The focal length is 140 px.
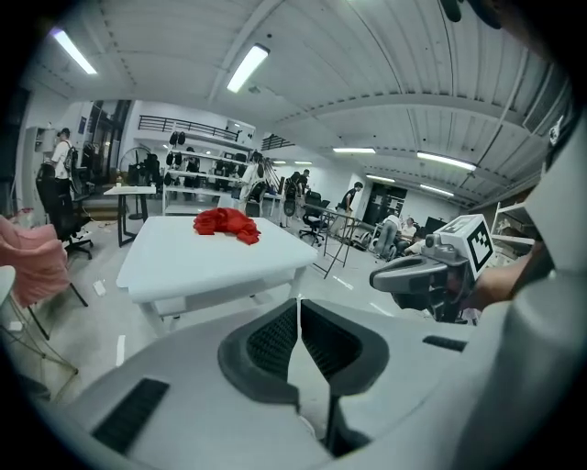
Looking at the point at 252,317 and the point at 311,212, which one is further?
the point at 311,212

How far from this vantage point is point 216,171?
2.784m

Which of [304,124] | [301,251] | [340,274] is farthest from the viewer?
[304,124]

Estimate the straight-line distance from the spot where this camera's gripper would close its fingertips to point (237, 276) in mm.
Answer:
375

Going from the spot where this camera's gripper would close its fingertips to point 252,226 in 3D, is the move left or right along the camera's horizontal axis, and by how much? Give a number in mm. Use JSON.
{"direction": "left", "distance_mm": 226}

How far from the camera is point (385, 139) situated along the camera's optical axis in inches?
105.60

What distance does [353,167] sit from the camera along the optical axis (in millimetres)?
4986

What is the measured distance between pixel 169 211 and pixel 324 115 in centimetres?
379.2

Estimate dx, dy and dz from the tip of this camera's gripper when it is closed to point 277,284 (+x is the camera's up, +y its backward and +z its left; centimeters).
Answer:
(-22.6, -60.4, 11.0)

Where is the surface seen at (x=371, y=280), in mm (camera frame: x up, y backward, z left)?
(-68, -176, -106)

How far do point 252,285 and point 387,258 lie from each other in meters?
3.634

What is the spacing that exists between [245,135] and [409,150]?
9.166 m

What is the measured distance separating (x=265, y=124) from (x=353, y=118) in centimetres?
244.2

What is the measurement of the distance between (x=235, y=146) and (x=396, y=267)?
150.48 inches

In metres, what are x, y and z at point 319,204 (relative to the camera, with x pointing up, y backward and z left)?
(0.723, -3.529, -0.601)

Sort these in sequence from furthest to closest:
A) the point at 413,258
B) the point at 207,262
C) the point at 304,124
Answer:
the point at 304,124
the point at 207,262
the point at 413,258

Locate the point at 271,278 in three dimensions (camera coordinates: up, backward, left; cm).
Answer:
(-25.6, -73.2, 13.4)

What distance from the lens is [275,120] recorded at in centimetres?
329.1

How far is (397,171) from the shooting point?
442.6 cm

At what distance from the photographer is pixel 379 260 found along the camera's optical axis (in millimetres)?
3137

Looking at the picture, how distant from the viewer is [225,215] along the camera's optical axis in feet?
2.071

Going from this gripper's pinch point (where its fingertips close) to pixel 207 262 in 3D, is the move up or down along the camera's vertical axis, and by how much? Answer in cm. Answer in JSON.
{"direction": "down", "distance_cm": 4.9}

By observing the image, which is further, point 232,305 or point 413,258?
point 232,305

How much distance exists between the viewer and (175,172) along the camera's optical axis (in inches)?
84.72

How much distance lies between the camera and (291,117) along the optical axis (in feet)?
9.613

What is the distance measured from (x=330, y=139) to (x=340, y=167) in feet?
5.466
